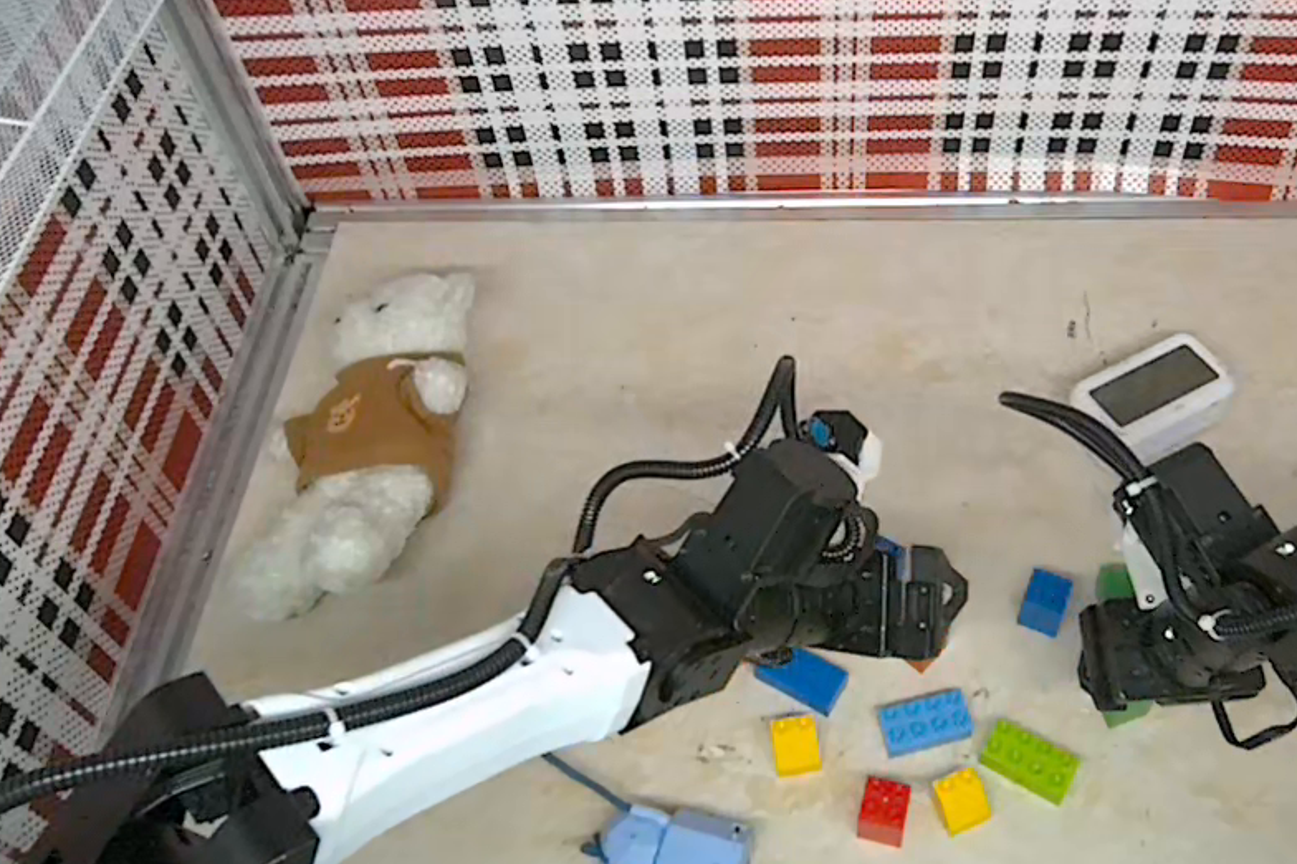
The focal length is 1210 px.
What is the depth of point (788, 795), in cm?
86.5
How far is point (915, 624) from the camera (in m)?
0.734
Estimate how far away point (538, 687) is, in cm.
53.5
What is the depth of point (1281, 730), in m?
0.690
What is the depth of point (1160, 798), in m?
0.864
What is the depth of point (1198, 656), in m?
0.722
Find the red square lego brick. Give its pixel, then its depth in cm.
(885, 808), 82.1 cm
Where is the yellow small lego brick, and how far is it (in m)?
(960, 796), 0.848 m
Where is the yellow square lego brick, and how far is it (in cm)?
(796, 742), 86.7 cm
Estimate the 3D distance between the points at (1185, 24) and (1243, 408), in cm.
36.3
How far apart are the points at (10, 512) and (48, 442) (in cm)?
6.1
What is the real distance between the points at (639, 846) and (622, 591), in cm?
27.8
